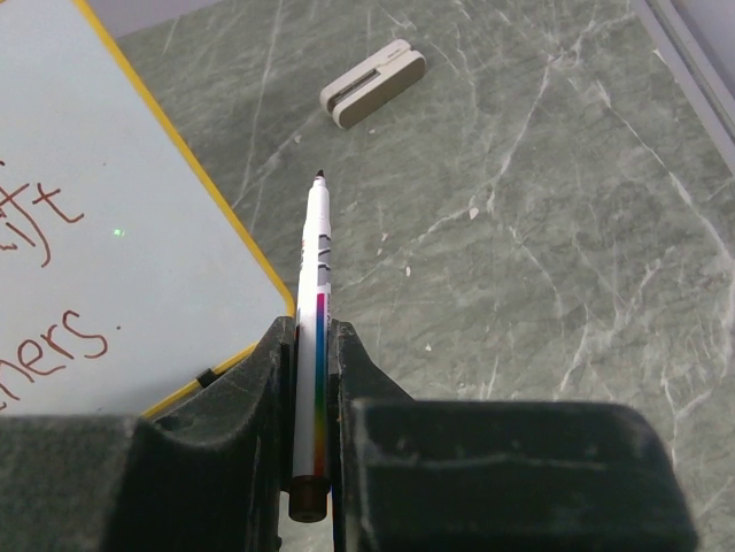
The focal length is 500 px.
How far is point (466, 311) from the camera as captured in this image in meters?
0.40

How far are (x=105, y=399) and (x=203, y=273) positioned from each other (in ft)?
0.42

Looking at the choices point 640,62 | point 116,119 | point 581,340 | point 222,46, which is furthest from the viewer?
point 222,46

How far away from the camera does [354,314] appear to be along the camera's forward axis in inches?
16.34

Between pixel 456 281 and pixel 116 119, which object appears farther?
pixel 456 281

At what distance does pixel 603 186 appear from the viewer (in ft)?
1.36

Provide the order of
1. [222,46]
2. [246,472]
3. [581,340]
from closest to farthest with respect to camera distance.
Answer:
[246,472] < [581,340] < [222,46]

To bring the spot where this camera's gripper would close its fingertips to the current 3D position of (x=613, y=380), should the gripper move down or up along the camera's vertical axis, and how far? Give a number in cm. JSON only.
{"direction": "down", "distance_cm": 5.5}

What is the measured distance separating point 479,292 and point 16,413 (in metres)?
0.36

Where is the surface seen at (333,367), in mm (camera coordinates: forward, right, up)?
(121, -8, -22)

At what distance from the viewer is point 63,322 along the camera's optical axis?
341 mm

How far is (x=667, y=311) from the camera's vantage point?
1.209ft

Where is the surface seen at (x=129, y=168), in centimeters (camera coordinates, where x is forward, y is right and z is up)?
(31.5, -15.6, 7.0)

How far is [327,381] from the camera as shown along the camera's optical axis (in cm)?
12.4

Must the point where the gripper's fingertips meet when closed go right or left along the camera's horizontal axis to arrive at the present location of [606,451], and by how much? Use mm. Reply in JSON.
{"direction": "right", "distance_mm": 30}

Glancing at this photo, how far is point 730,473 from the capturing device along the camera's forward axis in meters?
0.32

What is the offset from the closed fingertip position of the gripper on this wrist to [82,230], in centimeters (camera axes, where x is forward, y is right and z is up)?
(17.3, -17.7, 4.8)

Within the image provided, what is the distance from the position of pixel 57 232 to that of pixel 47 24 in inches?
4.97

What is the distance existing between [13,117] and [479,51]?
0.41 metres

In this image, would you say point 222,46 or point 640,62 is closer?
point 640,62

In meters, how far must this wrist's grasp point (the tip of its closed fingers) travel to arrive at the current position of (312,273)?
0.02

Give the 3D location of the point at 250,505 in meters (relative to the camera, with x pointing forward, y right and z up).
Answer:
(0.069, -0.017, -0.032)

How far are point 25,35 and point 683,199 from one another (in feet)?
1.53

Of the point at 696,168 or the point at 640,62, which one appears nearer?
the point at 696,168

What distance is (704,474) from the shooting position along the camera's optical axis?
0.33m

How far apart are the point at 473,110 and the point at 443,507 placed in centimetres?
48.1

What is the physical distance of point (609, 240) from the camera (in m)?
0.40
